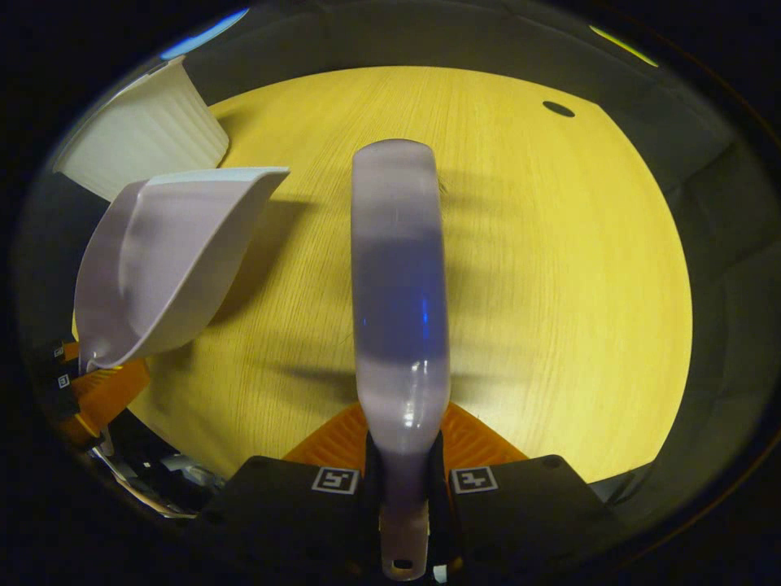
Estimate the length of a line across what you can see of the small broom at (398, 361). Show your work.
Physical size: about 3.5 cm
Edge pixels: (356, 363), (448, 359)
Size in the image = sqrt((448 - 356)^2 + (363 - 359)^2) = 92 px
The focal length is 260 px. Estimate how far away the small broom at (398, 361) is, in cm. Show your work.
Depth = focal length * physical size / size in the image = 260 * 3.5 / 92 = 9.9 cm
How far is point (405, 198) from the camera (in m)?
0.09
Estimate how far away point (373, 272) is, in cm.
9.3
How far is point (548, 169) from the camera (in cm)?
18.2
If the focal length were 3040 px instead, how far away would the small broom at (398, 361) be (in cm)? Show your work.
Depth = focal length * physical size / size in the image = 3040 * 3.5 / 92 = 115.7 cm
